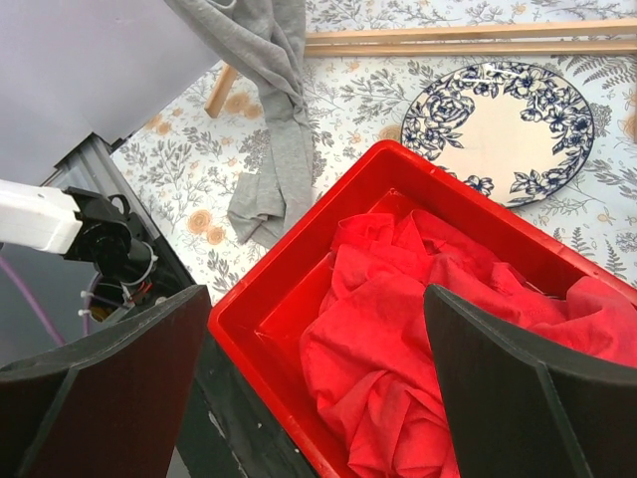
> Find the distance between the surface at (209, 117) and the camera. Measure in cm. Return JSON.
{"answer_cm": 66.2}
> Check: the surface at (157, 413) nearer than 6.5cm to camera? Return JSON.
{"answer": false}
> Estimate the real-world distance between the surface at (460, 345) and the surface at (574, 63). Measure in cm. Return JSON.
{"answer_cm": 55.6}
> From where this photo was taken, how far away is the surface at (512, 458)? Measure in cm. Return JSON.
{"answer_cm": 8.1}
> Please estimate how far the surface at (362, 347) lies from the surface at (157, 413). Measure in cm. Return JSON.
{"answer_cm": 28.3}
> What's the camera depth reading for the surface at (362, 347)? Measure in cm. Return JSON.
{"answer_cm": 36.7}
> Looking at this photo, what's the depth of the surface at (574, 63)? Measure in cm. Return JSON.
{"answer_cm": 50.2}
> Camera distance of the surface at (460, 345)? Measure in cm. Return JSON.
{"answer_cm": 11.0}
